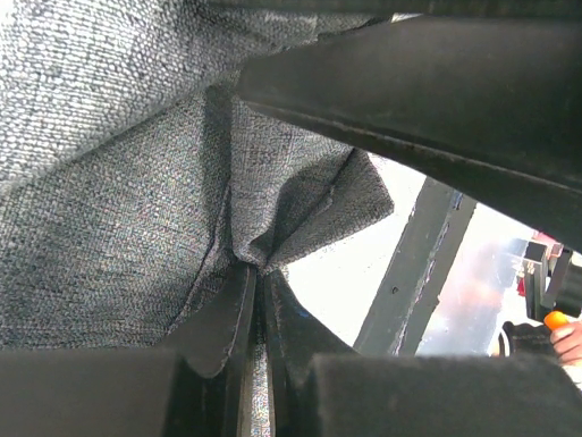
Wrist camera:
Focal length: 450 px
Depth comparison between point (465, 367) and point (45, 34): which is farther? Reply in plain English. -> Point (45, 34) is further.
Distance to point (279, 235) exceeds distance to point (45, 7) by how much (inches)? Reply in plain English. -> Approximately 2.5 inches.
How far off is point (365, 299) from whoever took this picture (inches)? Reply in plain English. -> I'd estimate 10.3 inches.
